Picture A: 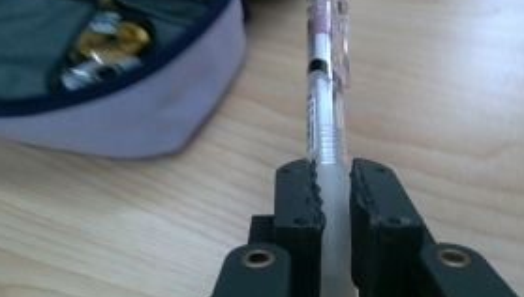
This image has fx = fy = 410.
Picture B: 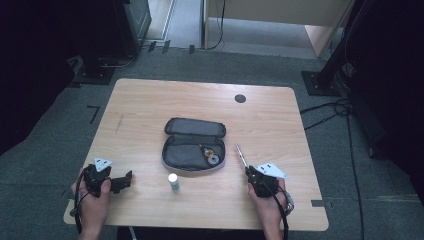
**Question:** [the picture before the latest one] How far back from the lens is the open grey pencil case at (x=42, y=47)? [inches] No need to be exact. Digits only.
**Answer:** 9

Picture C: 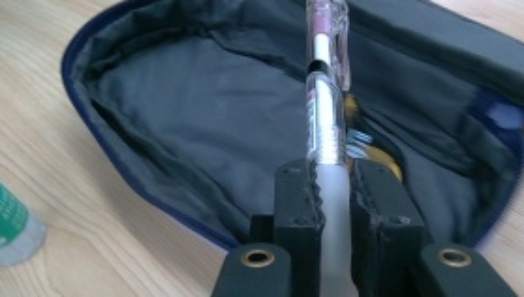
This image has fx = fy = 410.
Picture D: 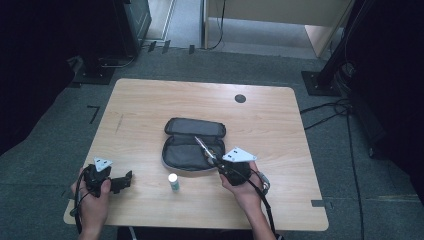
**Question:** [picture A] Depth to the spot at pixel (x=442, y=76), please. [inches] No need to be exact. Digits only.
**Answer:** 7

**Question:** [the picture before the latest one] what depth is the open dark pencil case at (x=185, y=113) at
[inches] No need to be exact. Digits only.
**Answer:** 9

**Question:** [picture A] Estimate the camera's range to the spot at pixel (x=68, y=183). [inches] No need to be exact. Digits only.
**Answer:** 7

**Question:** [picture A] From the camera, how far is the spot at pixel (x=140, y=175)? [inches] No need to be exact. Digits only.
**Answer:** 7

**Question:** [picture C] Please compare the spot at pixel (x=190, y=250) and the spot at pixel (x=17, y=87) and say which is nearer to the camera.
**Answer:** spot at pixel (x=190, y=250)

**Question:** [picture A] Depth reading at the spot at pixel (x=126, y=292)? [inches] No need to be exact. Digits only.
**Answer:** 5

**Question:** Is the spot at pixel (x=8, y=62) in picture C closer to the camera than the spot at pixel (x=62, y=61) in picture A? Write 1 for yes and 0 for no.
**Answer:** 0

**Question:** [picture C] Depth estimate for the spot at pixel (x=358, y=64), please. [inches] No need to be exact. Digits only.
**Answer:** 8

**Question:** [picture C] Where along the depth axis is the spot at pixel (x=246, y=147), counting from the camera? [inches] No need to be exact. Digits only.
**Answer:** 8

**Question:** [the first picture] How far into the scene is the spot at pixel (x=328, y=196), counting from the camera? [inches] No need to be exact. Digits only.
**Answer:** 4

